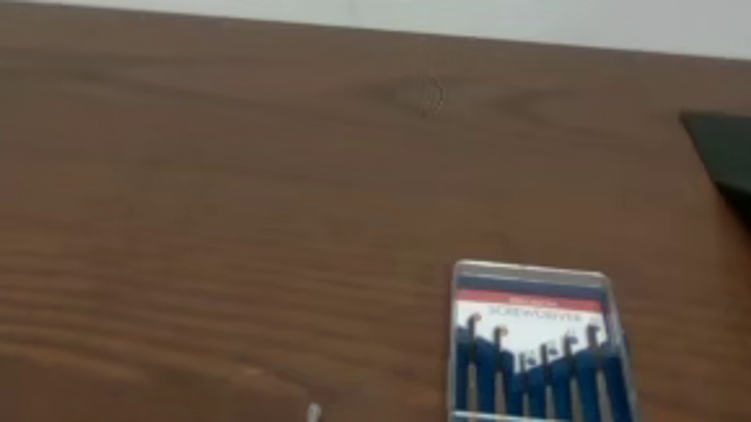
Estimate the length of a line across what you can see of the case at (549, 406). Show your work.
Physical size: about 7.1 cm
Edges: (449, 406), (635, 406)
Apparent size = 635 - 449 = 186 px
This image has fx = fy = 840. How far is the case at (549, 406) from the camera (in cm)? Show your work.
Distance = focal length * physical size / apparent size = 840 * 7.1 / 186 = 32.1 cm
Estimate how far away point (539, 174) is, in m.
0.471
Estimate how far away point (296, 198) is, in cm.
44.1
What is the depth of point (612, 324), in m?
0.356
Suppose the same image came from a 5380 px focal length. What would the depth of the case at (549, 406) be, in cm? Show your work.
Distance = focal length * physical size / apparent size = 5380 * 7.1 / 186 = 205.4 cm
